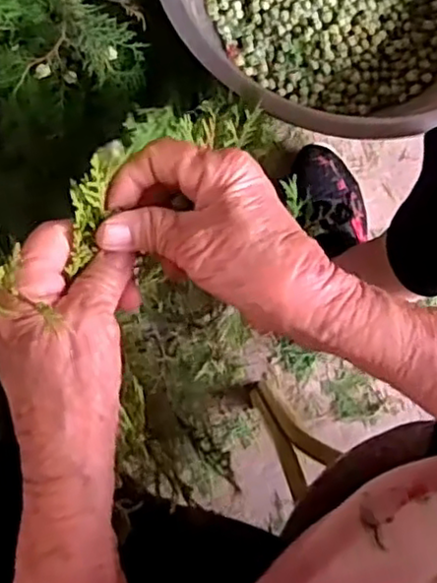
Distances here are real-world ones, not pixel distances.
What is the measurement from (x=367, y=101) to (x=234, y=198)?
520mm

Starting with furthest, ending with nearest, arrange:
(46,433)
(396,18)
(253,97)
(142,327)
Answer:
1. (396,18)
2. (253,97)
3. (142,327)
4. (46,433)

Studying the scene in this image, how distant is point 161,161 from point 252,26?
1.688 ft

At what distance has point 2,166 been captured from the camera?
721 millimetres

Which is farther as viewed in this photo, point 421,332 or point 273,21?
point 273,21

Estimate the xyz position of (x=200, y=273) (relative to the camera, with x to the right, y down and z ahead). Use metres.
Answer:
(-0.008, -0.009, 0.310)

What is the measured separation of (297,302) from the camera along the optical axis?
11.88 inches

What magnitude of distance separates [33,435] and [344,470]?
271mm

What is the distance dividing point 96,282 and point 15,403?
2.54 inches

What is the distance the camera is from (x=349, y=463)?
0.501 metres

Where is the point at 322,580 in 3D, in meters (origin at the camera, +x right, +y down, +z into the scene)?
(0.050, 0.135, 0.342)

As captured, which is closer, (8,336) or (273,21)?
(8,336)

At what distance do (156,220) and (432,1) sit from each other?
62.1 cm

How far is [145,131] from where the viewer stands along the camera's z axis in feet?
1.489

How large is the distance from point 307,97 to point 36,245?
0.529 meters

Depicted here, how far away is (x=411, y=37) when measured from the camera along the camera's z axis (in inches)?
29.88

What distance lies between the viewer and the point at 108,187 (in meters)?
0.328

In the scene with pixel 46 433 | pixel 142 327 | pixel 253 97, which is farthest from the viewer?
pixel 253 97

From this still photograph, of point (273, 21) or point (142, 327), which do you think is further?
point (273, 21)

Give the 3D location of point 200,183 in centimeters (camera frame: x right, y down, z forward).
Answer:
(-0.9, -5.2, 31.2)

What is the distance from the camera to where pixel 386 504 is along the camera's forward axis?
0.372 metres

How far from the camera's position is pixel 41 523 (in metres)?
0.304

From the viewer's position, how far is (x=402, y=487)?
1.226 ft
